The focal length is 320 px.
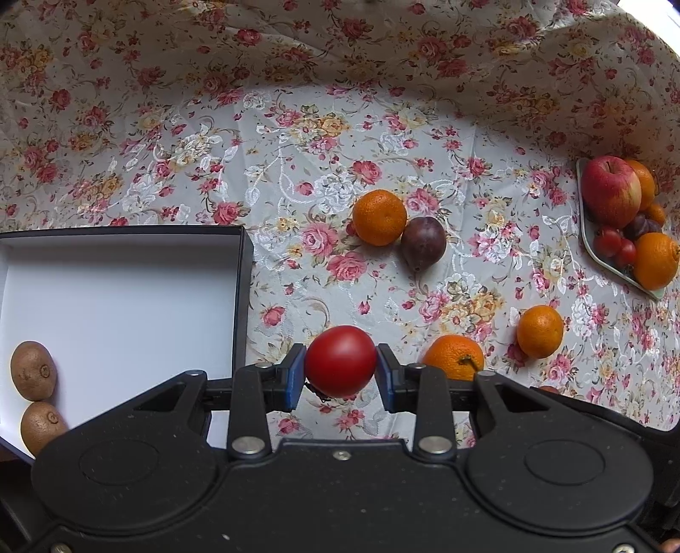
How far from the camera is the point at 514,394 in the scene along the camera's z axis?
0.264ft

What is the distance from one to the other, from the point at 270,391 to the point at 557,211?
12.45 inches

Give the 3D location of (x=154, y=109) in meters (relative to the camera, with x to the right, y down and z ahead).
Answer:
(-0.203, -0.180, 0.262)

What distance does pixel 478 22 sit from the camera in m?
0.20

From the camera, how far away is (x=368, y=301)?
0.750 feet

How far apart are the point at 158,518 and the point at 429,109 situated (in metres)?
0.35

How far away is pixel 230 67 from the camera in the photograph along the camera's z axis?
0.27m

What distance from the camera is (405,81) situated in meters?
0.28

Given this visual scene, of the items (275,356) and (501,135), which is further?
(501,135)

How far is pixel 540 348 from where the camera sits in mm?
201

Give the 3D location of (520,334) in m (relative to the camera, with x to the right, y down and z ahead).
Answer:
(0.136, 0.044, 0.215)

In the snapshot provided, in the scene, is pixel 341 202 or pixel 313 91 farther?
pixel 313 91

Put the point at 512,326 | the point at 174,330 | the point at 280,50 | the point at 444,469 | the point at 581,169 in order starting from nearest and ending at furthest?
the point at 444,469 → the point at 174,330 → the point at 512,326 → the point at 280,50 → the point at 581,169

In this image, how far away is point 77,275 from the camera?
208 mm

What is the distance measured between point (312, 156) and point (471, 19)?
20.4 centimetres

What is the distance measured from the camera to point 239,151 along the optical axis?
0.26 metres

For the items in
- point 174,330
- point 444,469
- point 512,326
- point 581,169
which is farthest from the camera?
point 581,169

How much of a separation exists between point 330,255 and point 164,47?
0.28 metres

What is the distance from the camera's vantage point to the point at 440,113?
287 mm

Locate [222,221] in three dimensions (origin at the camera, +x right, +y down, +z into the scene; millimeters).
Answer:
(-96, -44, 238)

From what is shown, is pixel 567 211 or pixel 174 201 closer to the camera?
pixel 174 201

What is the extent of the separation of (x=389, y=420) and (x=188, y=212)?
0.741 ft

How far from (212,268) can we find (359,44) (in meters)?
0.25
